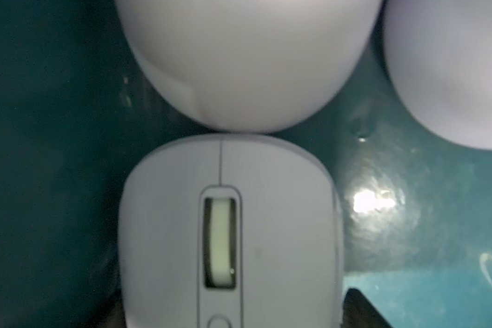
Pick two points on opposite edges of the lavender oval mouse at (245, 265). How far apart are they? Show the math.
Physical span: about 5.9 cm
Edge pixels: (120, 265), (342, 265)
Span in pixels = 342 - 120 = 222 px
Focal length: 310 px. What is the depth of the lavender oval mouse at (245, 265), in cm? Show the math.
Depth = focal length * physical span / span in pixels = 310 * 5.9 / 222 = 8.2 cm
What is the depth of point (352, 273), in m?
0.104
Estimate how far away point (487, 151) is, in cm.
8.8
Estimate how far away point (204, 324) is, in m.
0.077
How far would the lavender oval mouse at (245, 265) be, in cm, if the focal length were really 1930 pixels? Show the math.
Depth = focal length * physical span / span in pixels = 1930 * 5.9 / 222 = 51.3 cm
